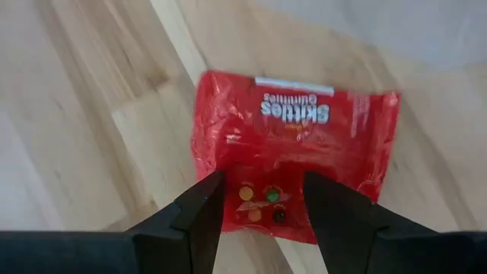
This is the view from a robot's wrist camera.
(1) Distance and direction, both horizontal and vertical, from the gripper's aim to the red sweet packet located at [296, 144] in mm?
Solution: 13 to the right, then 14 up
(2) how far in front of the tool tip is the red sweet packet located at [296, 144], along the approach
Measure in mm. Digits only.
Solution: 8
